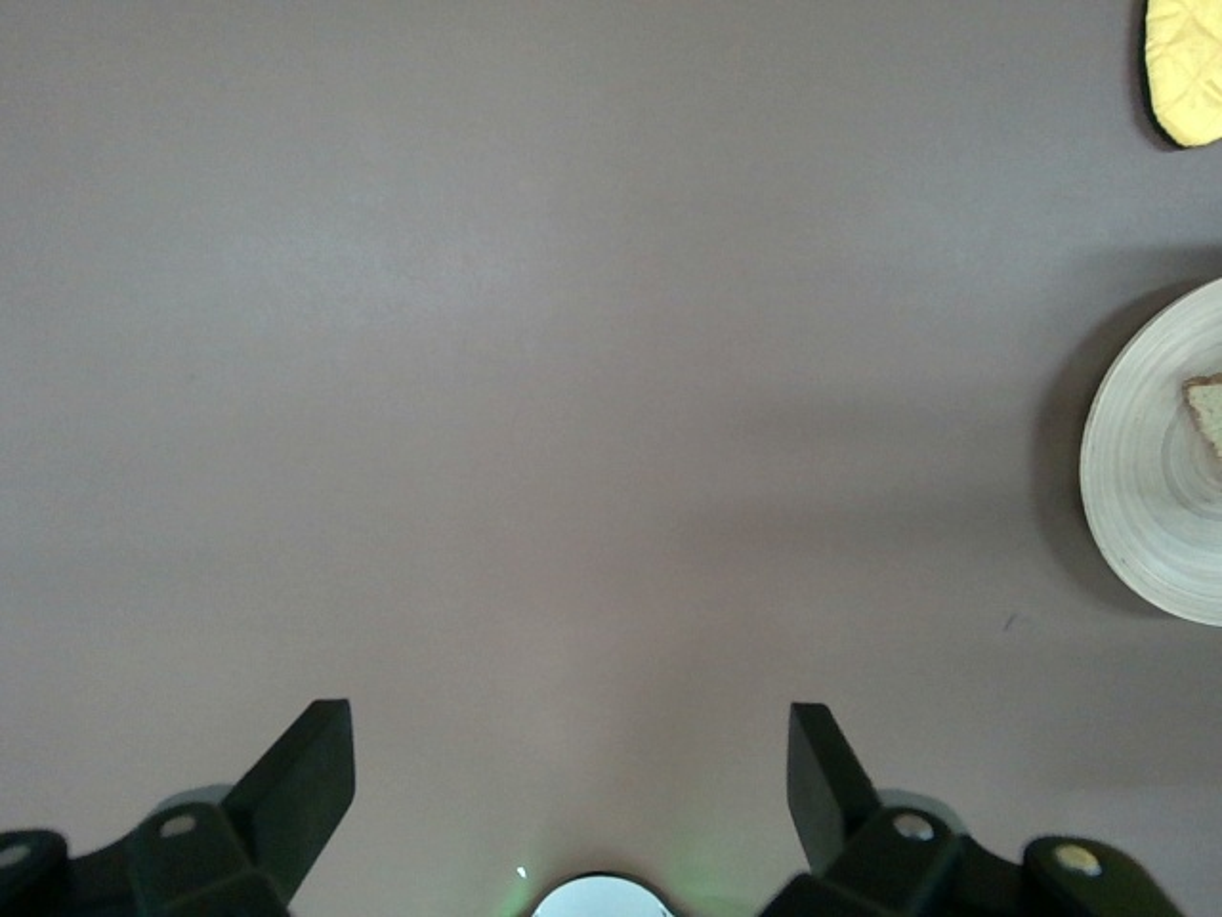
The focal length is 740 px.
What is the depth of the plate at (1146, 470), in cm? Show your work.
Physical size ≈ 23.8 cm
Edges: (1150, 319), (1150, 602)
Size in the image = 602 − 319 = 283 px
Depth = focal length × physical size ÷ size in the image = 740 × 23.8 ÷ 283 = 62.2 cm
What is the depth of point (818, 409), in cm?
63.0
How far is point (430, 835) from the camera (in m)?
0.710
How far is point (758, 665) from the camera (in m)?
0.674
